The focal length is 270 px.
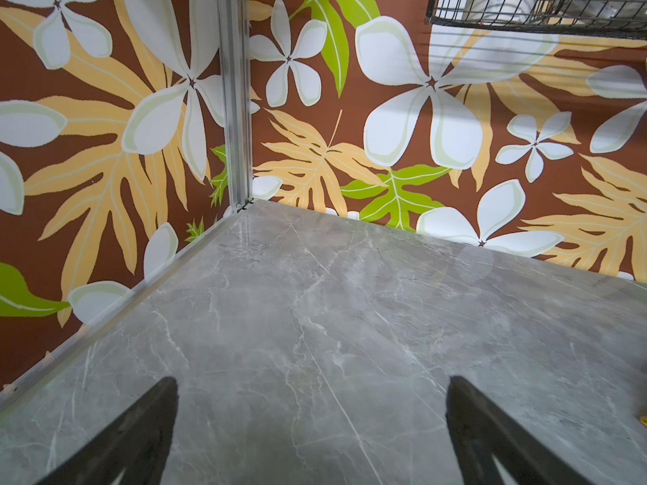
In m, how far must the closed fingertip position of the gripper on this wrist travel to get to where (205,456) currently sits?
0.151

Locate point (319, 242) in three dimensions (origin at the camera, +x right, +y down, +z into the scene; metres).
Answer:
(-0.008, 0.000, 0.429)

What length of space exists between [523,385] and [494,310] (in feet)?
0.313

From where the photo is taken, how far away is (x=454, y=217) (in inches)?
19.77

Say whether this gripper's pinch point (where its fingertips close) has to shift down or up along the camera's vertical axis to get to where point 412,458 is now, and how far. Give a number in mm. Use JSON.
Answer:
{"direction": "down", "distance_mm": 99}

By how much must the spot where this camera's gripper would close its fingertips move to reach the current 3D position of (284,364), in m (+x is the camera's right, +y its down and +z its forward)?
(-0.032, 0.056, 0.159)

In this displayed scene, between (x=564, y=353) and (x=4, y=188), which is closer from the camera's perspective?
(x=4, y=188)

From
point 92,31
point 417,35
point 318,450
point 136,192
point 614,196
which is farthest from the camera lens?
point 614,196

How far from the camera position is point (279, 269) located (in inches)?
14.31

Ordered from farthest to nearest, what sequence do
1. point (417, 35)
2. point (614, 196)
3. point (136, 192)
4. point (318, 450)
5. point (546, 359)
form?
point (614, 196) → point (417, 35) → point (136, 192) → point (546, 359) → point (318, 450)

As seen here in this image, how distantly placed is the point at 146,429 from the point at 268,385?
0.172m

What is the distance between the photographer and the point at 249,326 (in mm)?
284

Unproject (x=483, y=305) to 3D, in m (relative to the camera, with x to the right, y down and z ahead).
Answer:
(0.200, 0.074, 0.353)

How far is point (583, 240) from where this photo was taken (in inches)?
18.41

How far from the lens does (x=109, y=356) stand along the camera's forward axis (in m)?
0.237

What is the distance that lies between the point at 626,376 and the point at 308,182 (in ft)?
1.578

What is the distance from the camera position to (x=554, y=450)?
22.3 centimetres

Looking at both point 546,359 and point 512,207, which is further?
point 512,207

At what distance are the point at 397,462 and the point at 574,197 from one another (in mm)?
468

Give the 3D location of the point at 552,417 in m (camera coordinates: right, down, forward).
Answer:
(0.195, 0.140, 0.244)

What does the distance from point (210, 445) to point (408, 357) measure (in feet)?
0.611

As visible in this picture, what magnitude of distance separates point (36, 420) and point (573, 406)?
1.442 feet

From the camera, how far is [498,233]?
1.628 feet

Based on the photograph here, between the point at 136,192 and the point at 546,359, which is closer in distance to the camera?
the point at 546,359

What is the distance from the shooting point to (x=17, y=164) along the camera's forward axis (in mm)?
214

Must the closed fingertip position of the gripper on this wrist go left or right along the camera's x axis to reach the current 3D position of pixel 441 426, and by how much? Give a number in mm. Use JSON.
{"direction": "right", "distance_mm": 100}

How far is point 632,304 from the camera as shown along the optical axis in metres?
0.387
